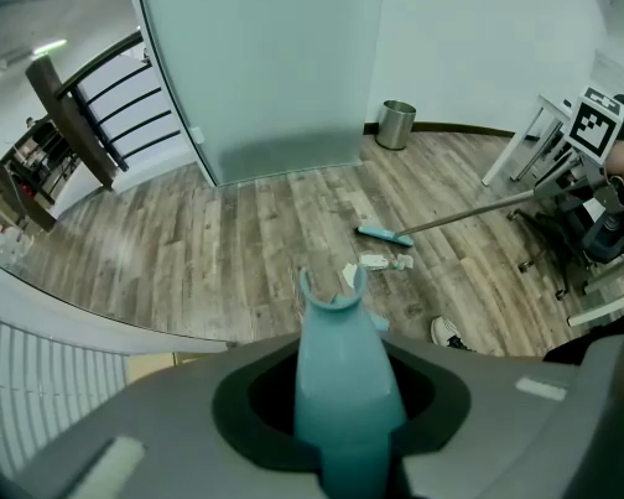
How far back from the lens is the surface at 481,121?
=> 1190 millimeters
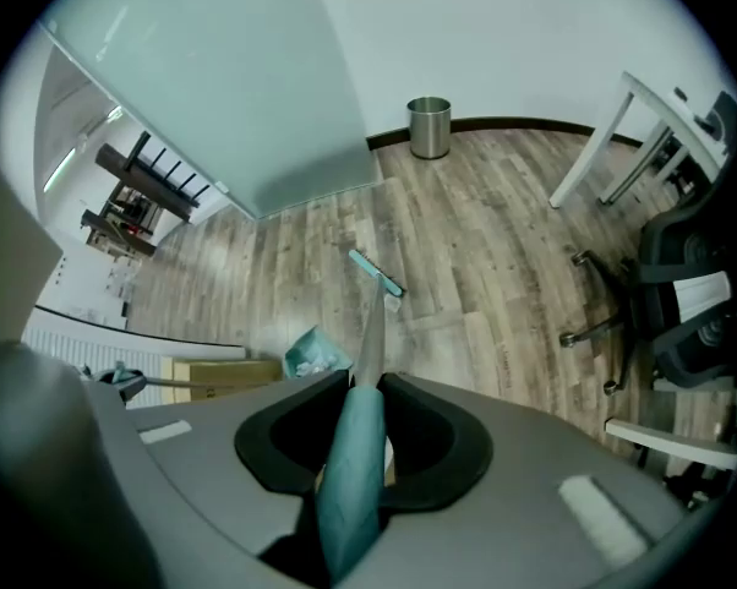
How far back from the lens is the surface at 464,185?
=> 809 millimeters
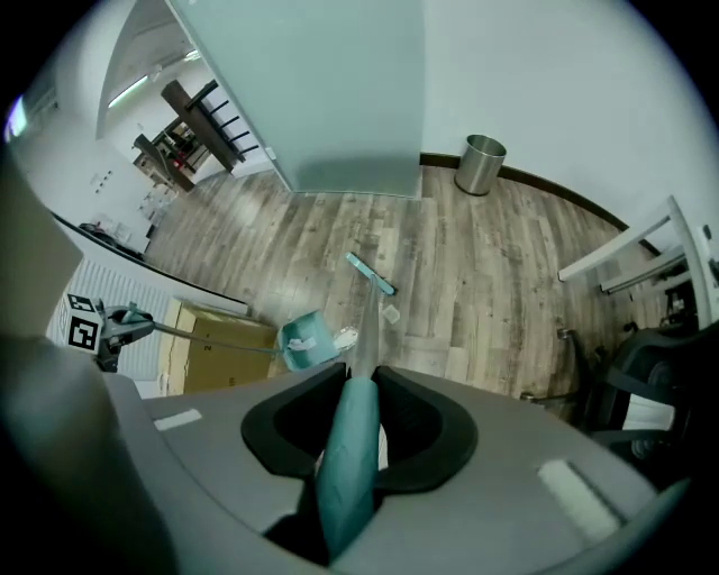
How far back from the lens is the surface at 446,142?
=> 802 millimeters
